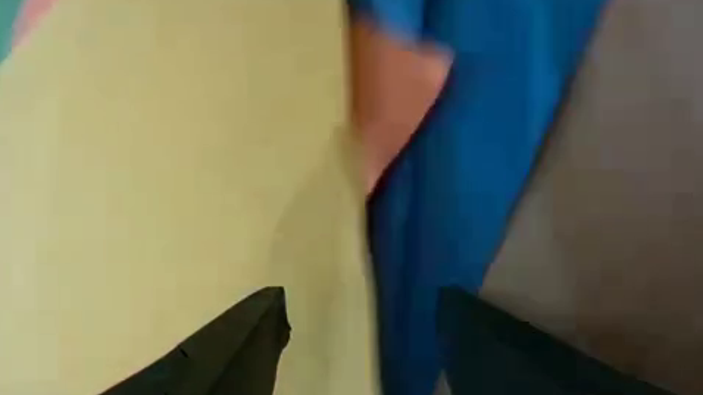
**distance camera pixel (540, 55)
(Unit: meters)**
0.105 m

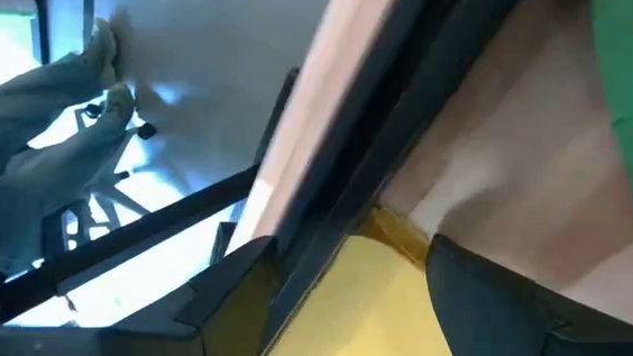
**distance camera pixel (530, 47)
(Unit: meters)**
0.085 m

